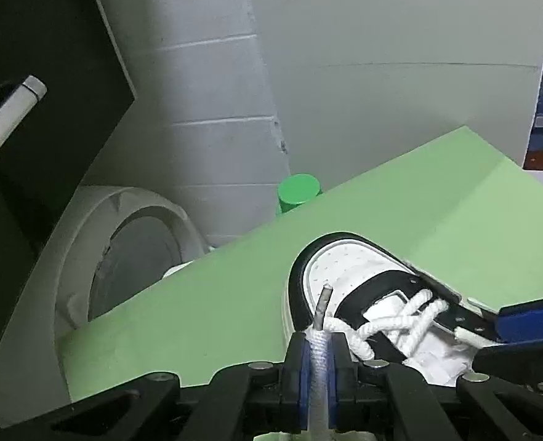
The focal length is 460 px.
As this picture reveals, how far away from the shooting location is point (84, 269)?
1.369ft

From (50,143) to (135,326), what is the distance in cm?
16.8

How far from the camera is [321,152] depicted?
0.517m

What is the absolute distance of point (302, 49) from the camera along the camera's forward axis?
0.425 m

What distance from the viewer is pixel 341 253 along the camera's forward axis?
27.9 centimetres

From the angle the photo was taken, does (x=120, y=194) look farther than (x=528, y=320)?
Yes

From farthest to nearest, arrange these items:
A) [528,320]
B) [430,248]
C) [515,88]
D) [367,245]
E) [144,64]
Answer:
[144,64], [515,88], [430,248], [367,245], [528,320]

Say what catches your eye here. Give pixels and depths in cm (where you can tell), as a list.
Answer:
- white lace (319, 357)
- shoe (352, 267): 26.5 cm
- small green cap (300, 192)
- green tabletop (475, 203): 37.5 cm

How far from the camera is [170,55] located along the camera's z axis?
45.6 centimetres

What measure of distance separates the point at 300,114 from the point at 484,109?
19.5 centimetres

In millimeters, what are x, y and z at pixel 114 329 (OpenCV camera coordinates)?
(-135, 91, 367)

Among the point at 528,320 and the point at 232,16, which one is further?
the point at 232,16

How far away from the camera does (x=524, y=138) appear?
43.9 centimetres

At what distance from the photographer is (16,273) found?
0.307m

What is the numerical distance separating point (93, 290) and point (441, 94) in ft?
1.291

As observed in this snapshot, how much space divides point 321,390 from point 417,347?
0.108 metres

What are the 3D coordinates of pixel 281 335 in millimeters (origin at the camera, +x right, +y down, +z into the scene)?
(6, 85, 331)

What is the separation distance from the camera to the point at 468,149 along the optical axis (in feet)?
1.381
